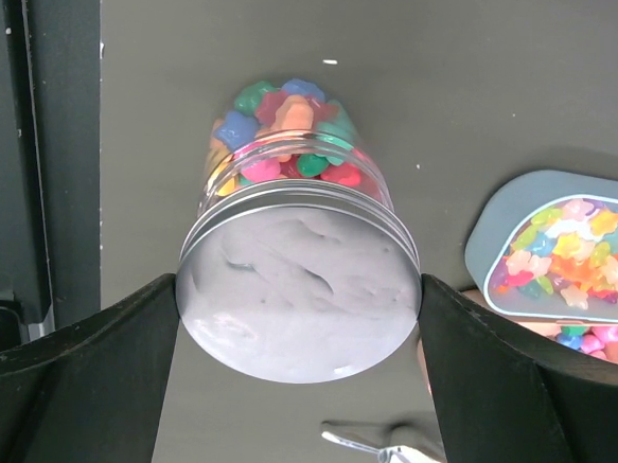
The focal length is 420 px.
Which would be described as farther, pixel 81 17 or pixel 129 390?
pixel 81 17

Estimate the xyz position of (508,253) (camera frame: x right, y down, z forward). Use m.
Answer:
(0.142, 0.016, 0.294)

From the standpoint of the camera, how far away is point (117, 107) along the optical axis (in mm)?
226

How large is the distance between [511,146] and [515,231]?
0.058m

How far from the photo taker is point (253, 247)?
127mm

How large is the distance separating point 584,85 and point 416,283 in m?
0.207

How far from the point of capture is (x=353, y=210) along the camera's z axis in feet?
0.410

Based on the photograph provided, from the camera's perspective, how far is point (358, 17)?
8.46 inches

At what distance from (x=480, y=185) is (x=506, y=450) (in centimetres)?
23.0

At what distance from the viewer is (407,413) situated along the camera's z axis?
43.9cm

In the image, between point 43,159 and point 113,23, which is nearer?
point 113,23

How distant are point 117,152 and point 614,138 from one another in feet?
1.048

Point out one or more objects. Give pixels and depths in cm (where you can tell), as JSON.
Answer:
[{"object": "clear round cup", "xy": [285, 138]}, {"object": "silver lid", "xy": [297, 318], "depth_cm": 13.6}]

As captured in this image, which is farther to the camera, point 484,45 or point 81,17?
point 484,45

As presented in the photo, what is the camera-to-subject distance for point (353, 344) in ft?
0.465

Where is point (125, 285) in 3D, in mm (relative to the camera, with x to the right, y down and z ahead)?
(-131, 39, 296)

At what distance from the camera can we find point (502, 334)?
3.55 inches

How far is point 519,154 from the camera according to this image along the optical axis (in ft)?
0.895
